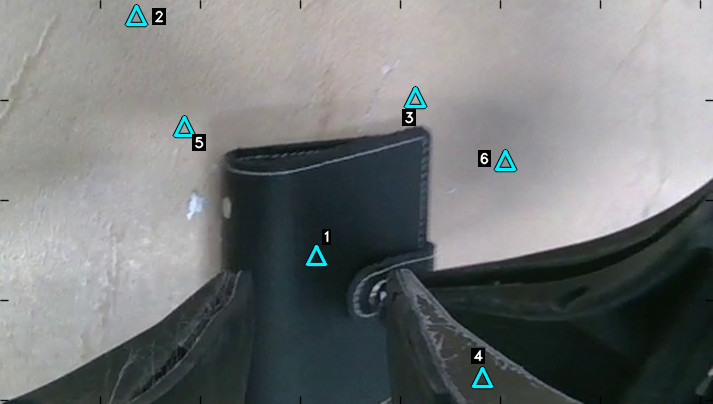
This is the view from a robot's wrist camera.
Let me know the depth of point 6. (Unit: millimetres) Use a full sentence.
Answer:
The depth of point 6 is 271 millimetres.
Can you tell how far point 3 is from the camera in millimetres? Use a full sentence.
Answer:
Looking through the camera, point 3 is about 231 millimetres away.
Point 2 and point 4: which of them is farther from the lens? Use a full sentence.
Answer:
Seen from the camera, of point 2 and point 4 the further one is point 2.
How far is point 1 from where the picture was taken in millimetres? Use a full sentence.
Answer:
In this image, the depth of point 1 is roughly 202 millimetres.
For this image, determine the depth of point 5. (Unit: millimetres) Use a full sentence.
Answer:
Judging by eye, point 5 is 184 millimetres from the camera.
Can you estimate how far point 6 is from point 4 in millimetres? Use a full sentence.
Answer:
The vector from point 4 to point 6 has a length of 195 millimetres.
